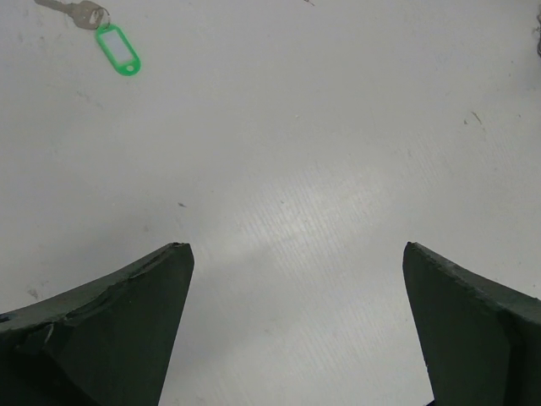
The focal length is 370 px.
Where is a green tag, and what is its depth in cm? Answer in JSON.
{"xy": [111, 38], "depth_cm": 32.1}
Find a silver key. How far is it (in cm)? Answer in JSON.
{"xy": [86, 21], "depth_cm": 31.8}
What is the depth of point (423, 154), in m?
0.376
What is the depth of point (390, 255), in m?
0.356
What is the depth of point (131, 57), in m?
0.323
